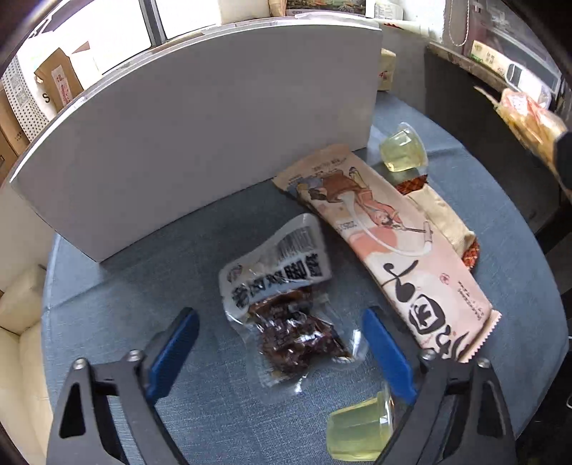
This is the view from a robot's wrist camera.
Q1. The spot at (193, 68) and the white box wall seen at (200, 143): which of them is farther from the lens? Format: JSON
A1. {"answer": "white box wall seen at (200, 143)"}

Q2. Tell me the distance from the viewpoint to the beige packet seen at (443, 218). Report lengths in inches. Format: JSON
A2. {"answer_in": 4.9}

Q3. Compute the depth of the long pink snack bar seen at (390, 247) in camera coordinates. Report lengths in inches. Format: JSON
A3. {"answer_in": 4.4}

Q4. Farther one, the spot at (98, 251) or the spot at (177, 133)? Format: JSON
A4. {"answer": "spot at (98, 251)"}

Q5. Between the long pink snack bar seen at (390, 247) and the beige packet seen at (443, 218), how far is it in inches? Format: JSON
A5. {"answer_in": 2.3}

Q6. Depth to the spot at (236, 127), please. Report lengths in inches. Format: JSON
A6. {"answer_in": 4.9}

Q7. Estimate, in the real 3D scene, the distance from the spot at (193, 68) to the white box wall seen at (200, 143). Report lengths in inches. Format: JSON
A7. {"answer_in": 2.0}

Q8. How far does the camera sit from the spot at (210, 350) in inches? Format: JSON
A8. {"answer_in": 4.5}

